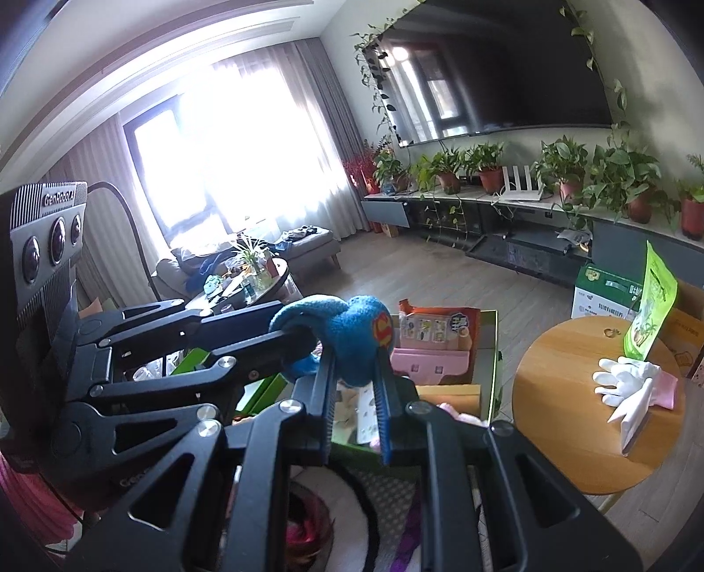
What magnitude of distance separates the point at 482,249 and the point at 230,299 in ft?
4.261

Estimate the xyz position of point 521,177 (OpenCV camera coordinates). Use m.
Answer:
(0.882, -0.575, 1.145)

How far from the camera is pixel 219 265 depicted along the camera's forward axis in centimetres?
160.8

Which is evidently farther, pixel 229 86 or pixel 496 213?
pixel 229 86

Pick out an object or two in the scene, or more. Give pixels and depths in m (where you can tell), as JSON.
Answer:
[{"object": "round wooden bench", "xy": [559, 396], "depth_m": 0.319}, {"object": "tan flat carton", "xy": [449, 394], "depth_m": 0.251}, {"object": "white printed card", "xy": [365, 414], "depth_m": 0.268}, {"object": "orange printed packet", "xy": [440, 328], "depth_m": 0.306}, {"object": "green pouch", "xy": [651, 317]}, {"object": "pink cloth", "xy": [665, 390]}]

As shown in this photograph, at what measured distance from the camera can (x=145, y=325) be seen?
110mm

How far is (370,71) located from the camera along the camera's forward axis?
64.84 inches

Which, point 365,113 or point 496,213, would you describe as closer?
point 496,213

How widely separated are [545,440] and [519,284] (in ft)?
3.722

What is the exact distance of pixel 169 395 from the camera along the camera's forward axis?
74 mm

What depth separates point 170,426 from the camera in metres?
0.064

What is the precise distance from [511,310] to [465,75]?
1290 millimetres

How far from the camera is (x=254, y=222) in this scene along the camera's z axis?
2504mm

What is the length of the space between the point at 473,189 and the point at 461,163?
252 mm

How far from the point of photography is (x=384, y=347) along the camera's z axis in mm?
114

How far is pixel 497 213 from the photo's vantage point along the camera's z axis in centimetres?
136.5

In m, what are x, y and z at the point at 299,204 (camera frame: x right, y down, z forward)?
(-0.547, -0.821, 2.599)

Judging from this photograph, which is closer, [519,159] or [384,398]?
[384,398]
